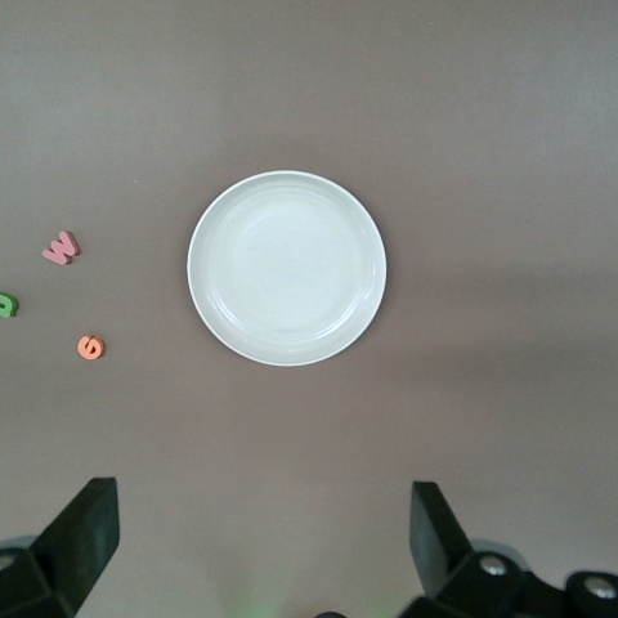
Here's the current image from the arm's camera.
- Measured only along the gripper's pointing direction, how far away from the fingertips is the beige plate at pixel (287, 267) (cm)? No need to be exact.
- 36 cm
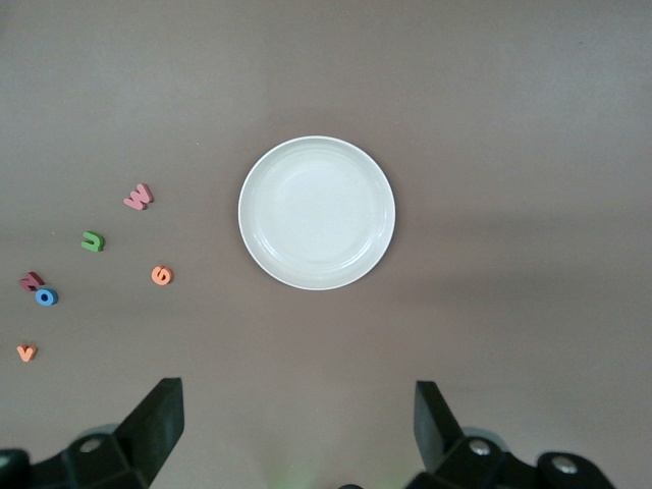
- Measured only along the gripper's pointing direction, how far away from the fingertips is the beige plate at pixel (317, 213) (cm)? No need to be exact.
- 36 cm
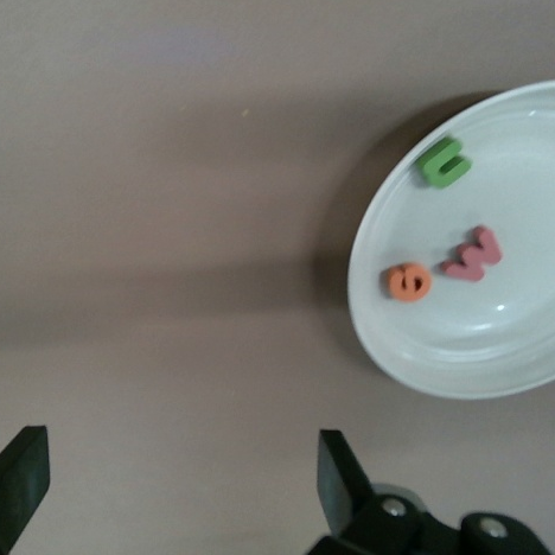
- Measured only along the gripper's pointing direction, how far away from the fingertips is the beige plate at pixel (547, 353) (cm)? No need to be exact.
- 14 cm
